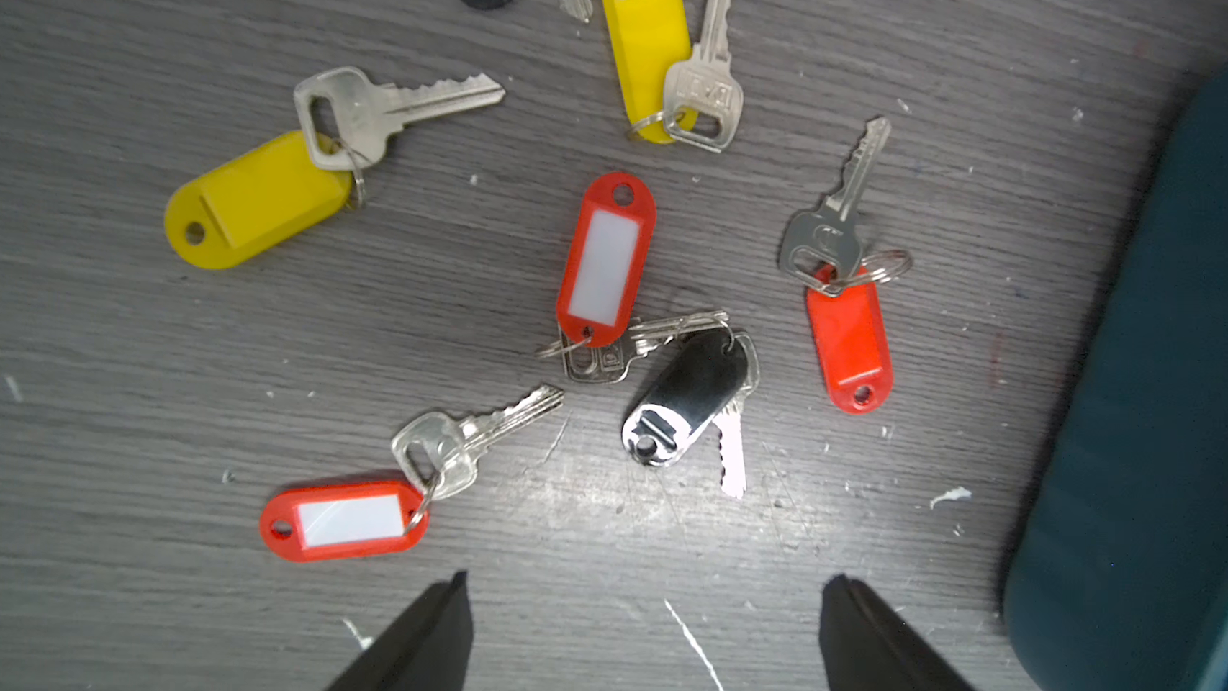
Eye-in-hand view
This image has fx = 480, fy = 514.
### Which would be the incorrect pick if the instruction was 'take the one on the left in this view', the red-tagged key located at (x=607, y=256) or the silver key located at (x=372, y=109)?
1. the red-tagged key 2. the silver key
1

### In a horizontally flipped copy of this photo, which side would the red-tagged key located at (x=607, y=256) be on compared with the silver key located at (x=372, y=109), right or left?
1. left 2. right
1

